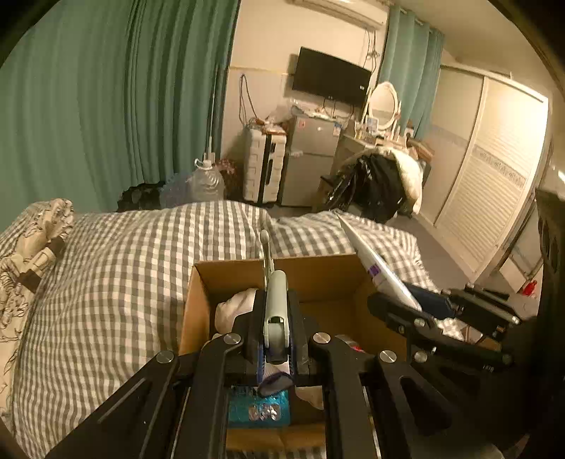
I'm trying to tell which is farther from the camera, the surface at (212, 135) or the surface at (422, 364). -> the surface at (212, 135)
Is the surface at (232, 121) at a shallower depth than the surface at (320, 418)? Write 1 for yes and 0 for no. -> 0
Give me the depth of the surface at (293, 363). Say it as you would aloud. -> seven centimetres
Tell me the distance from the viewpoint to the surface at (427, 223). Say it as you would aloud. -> two hundred three centimetres
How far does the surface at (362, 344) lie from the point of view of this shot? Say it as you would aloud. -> twenty-five centimetres
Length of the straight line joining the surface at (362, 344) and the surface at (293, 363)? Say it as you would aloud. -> twenty-three centimetres
